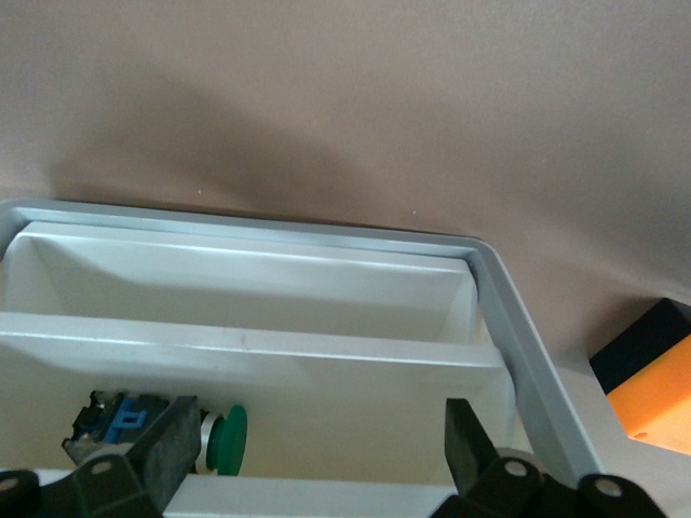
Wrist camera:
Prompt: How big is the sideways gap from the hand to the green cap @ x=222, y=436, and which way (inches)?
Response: Left by 2.0 in.

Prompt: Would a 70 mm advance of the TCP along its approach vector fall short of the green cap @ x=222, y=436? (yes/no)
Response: No.

